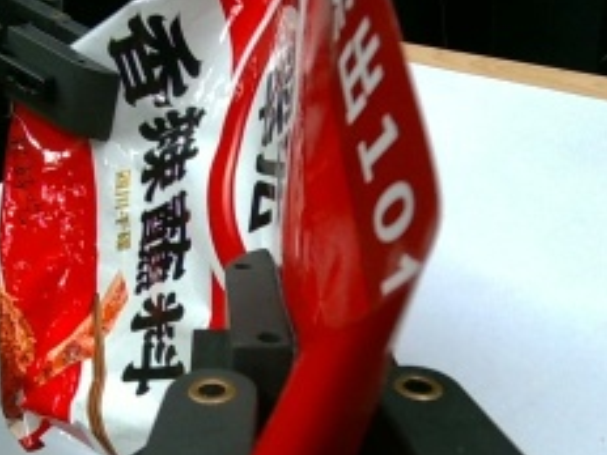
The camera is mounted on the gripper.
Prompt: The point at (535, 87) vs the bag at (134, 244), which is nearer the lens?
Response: The bag at (134, 244) is closest.

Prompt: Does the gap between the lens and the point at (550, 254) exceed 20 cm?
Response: Yes.

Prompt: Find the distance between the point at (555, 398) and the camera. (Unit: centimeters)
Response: The camera is 24.4 cm from the point at (555, 398).

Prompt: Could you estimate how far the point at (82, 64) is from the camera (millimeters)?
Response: I'd estimate 166 mm.

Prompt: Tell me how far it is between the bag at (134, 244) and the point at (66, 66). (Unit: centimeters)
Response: approx 5.7 cm

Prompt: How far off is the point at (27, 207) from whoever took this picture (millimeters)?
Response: Depth: 184 mm.

